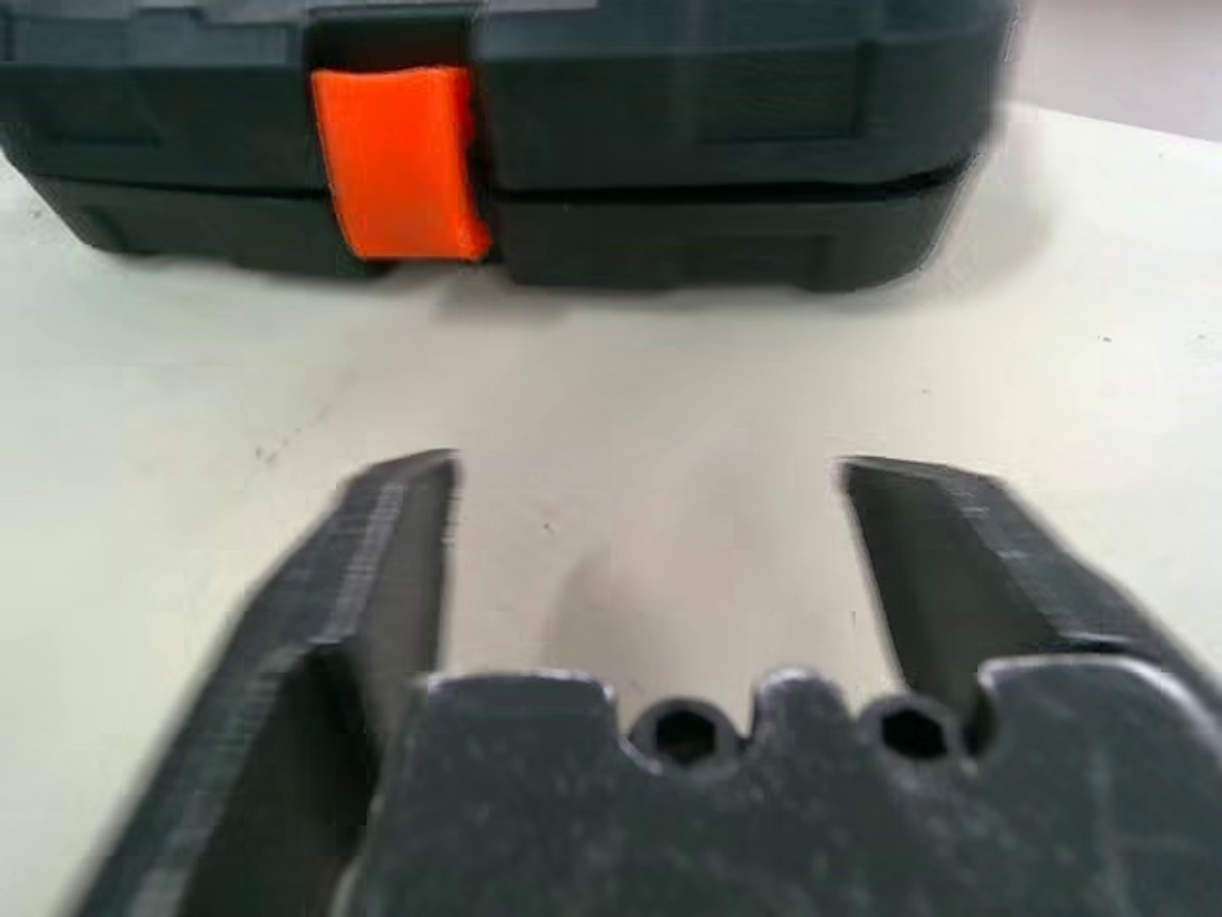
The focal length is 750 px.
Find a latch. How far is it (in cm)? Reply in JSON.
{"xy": [394, 163], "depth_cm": 14.5}
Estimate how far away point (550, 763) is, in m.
0.053
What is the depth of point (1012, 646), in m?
0.065
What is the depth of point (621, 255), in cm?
16.0
